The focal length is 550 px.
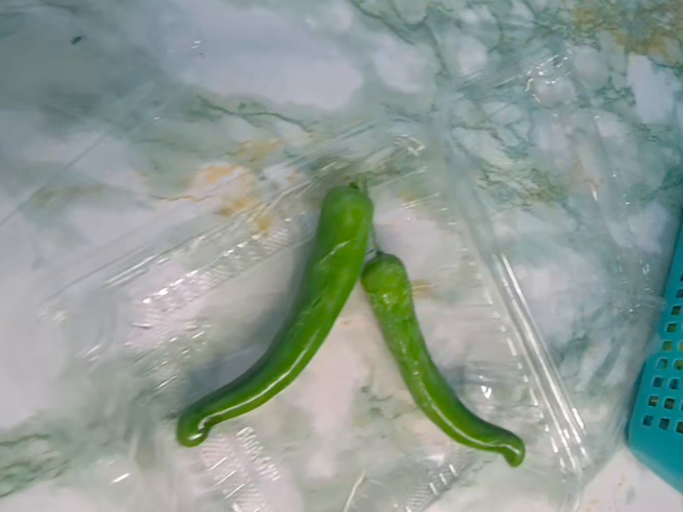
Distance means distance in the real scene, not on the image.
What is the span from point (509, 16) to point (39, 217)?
0.723 feet

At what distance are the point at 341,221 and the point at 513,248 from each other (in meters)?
0.101

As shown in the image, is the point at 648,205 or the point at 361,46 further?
the point at 648,205

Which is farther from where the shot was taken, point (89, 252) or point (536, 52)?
point (536, 52)

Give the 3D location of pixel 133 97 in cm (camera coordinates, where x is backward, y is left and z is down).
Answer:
(-21.9, 6.8, -5.3)

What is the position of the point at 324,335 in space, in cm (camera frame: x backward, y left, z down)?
(-21.9, 0.4, 2.8)

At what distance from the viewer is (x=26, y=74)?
0.689 ft

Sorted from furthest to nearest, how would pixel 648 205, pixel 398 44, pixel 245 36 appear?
pixel 648 205, pixel 398 44, pixel 245 36

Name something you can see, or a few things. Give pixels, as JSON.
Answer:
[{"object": "opened clear clamshell", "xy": [532, 373]}]

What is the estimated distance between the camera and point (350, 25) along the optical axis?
247 mm

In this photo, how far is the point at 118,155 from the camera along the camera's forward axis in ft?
0.714

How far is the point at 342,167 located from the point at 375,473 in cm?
12.5

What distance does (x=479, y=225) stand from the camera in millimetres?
267

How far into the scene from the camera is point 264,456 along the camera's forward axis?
23.1cm

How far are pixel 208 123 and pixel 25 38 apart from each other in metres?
0.057

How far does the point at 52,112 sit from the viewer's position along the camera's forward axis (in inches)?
8.35

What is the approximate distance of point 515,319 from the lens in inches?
10.74

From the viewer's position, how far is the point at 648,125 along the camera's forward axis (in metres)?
0.313
